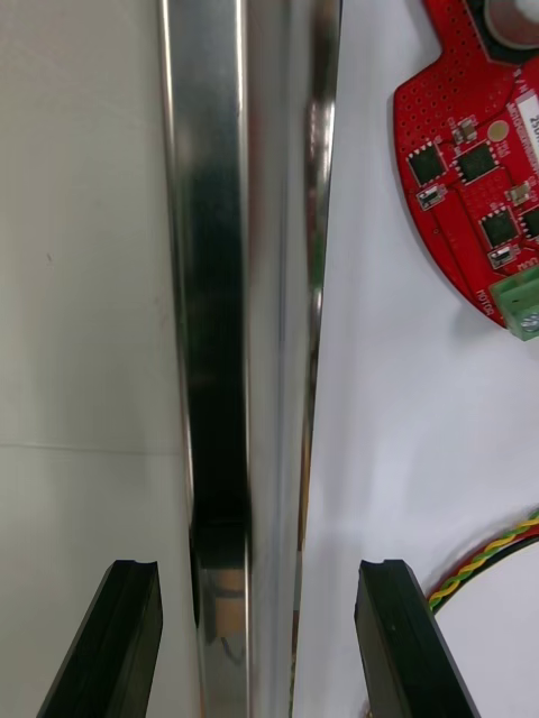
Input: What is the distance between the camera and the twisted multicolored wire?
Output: 0.115 m
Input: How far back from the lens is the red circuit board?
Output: 0.081 m
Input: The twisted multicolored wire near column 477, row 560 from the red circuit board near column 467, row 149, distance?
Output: 0.100 m
